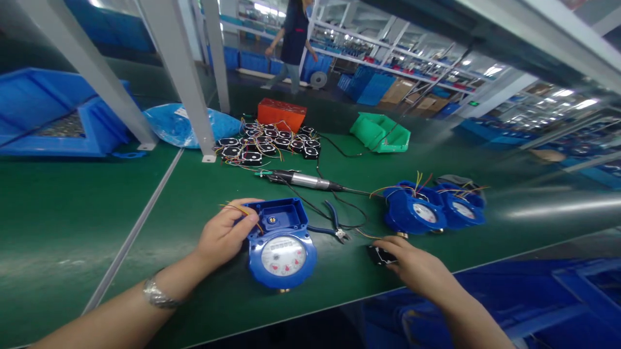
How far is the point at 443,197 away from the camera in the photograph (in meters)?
0.368

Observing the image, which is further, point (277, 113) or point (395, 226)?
point (277, 113)

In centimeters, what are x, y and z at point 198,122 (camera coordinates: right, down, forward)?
(-21.4, -14.3, 31.4)

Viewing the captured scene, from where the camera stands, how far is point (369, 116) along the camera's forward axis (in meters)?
0.665

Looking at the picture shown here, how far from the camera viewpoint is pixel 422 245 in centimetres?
36.2

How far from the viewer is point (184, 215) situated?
307mm

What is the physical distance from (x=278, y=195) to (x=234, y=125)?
0.329 meters

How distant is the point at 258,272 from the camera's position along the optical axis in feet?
0.576

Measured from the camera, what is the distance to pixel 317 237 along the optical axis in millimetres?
317

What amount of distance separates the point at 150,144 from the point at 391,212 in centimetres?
63.7

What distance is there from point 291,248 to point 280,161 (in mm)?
316

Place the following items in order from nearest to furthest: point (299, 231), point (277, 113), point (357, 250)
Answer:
point (299, 231)
point (357, 250)
point (277, 113)

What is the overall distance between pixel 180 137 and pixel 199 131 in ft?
0.315

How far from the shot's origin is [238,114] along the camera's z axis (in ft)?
15.095

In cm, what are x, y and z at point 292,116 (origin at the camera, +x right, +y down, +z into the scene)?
(-4.0, -26.9, 53.5)

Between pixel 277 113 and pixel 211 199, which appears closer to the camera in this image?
pixel 211 199

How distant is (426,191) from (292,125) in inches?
19.49

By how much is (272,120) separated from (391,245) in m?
0.584

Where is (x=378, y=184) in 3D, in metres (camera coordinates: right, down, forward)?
(0.231, 0.041, 0.475)

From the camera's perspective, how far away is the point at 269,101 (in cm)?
54.6

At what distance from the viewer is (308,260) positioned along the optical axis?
195mm

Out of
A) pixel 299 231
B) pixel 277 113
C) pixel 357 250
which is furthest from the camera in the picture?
pixel 277 113

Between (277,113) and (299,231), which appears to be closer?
(299,231)
